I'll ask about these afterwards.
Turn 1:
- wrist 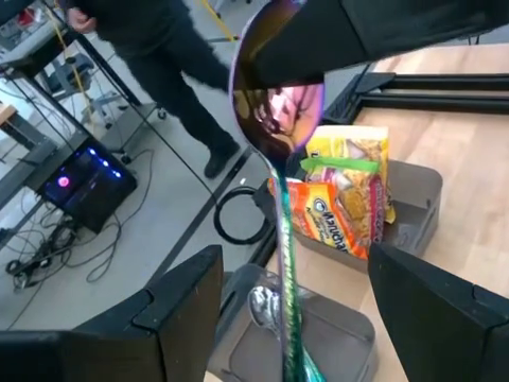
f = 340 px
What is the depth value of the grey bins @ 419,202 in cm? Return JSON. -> {"estimate_cm": 47.5}
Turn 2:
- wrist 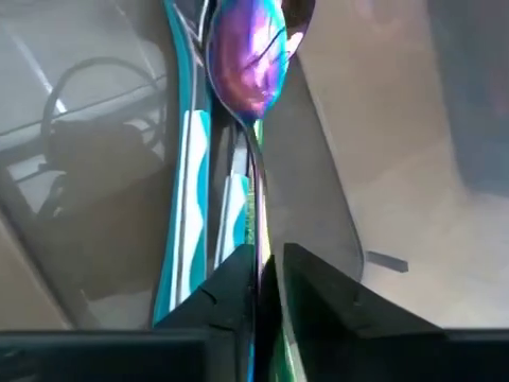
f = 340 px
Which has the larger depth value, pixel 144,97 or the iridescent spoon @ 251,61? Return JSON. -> {"estimate": "pixel 144,97"}
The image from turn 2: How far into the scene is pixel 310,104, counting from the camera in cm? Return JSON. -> {"estimate_cm": 14.6}
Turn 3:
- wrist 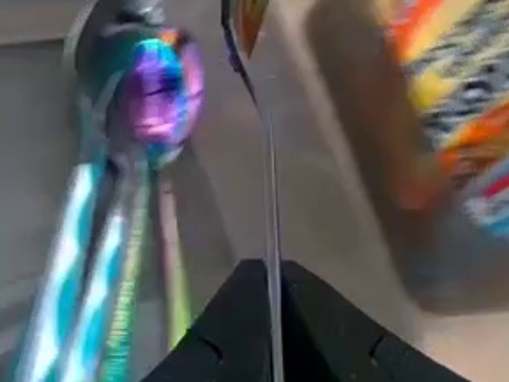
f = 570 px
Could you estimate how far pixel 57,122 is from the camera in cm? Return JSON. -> {"estimate_cm": 23.5}
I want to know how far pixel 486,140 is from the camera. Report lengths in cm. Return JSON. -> {"estimate_cm": 23.3}
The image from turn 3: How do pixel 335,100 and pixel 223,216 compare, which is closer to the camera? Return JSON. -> {"estimate": "pixel 223,216"}
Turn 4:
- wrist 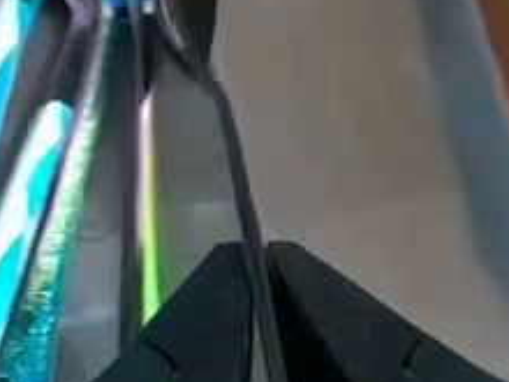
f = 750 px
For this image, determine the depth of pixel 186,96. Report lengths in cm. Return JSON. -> {"estimate_cm": 18.2}
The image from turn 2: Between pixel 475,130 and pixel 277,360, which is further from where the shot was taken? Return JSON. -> {"estimate": "pixel 475,130"}
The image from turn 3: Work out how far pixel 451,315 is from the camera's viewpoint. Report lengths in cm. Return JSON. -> {"estimate_cm": 28.3}
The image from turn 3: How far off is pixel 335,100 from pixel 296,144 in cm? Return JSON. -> {"estimate_cm": 3.5}
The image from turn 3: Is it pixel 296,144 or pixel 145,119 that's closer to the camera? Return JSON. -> {"estimate": "pixel 145,119"}
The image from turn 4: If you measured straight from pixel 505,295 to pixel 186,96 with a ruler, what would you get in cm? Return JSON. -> {"estimate_cm": 12.1}
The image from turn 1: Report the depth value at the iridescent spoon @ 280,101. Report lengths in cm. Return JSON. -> {"estimate_cm": 11.8}
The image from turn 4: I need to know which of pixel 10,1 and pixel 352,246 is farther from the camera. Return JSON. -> {"estimate": "pixel 352,246"}
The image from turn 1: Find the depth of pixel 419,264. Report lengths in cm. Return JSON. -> {"estimate_cm": 8.5}
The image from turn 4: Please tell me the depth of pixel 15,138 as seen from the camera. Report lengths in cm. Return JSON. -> {"estimate_cm": 15.1}
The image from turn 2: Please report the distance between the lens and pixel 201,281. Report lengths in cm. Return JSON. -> {"estimate_cm": 10.1}
